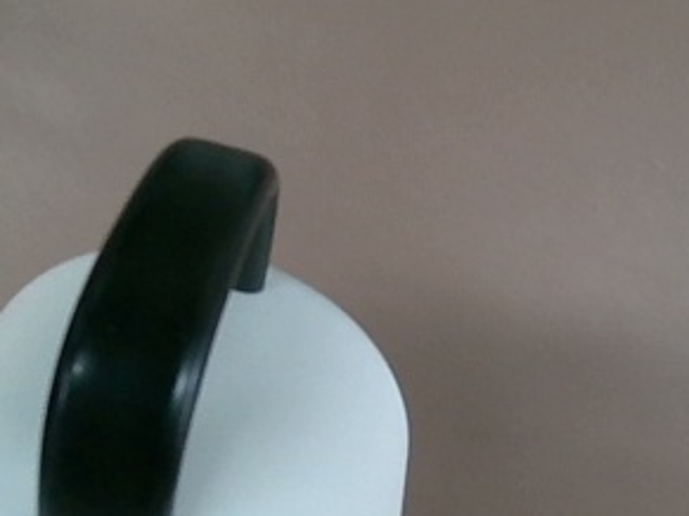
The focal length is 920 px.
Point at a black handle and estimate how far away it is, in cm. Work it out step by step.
Location: (192, 235)
Endpoints: (72, 323), (204, 370)
Span in the image = sqrt((204 - 72)^2 + (370 - 323)^2) = 140 px
True span ≈ 1.6 cm
Distance from the camera = focal length * true span / span in the image = 920 * 1.6 / 140 = 10.5 cm
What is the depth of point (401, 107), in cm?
48.6
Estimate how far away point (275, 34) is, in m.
0.47
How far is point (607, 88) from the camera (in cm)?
51.2
